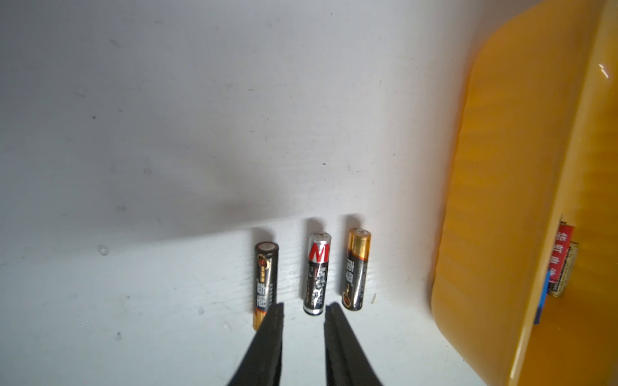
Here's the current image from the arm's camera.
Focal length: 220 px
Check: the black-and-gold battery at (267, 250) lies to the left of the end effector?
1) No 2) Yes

2

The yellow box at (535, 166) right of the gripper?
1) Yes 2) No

1

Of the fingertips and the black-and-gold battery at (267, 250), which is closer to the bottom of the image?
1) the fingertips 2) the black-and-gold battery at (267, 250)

1

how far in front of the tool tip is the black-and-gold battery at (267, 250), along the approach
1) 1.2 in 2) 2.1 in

1

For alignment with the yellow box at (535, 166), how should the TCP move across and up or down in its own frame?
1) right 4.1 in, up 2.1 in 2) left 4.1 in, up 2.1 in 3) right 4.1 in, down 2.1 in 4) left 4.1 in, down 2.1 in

1

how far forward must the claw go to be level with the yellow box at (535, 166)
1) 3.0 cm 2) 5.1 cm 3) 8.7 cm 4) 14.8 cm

1

